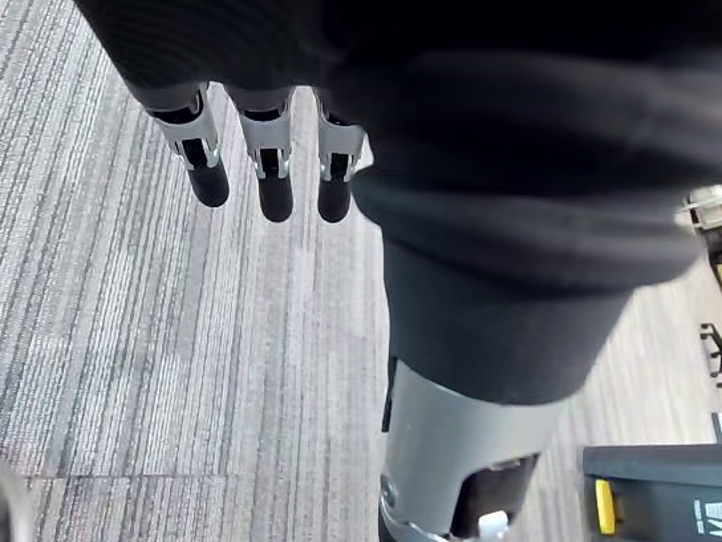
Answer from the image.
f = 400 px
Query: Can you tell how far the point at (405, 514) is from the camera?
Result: Measured from the camera, the point at (405, 514) is 8.2 centimetres away.
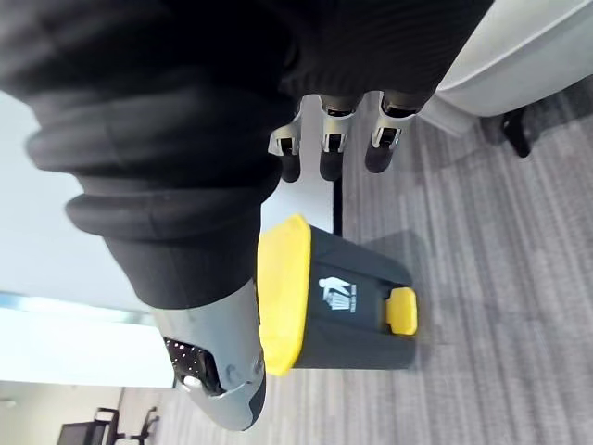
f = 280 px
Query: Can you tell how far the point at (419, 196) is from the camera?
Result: Measured from the camera, the point at (419, 196) is 80.6 centimetres away.
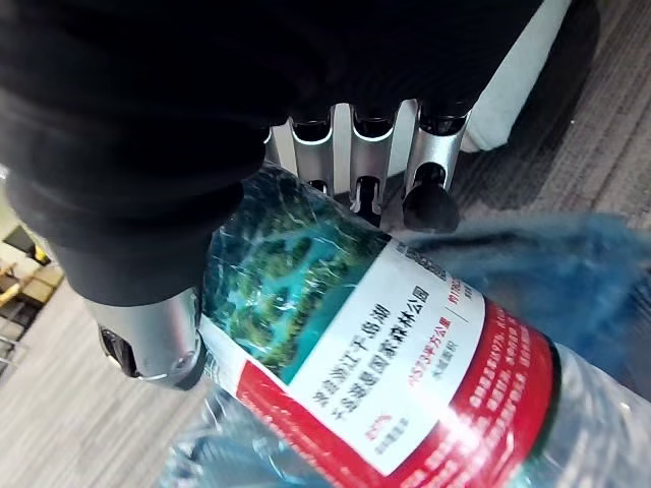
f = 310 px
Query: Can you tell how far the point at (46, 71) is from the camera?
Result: Measured from the camera, the point at (46, 71) is 3.9 centimetres away.
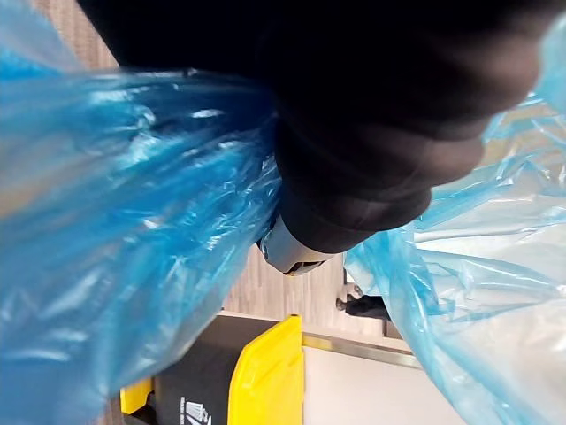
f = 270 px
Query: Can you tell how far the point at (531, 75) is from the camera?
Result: Measured from the camera, the point at (531, 75) is 5.4 centimetres away.
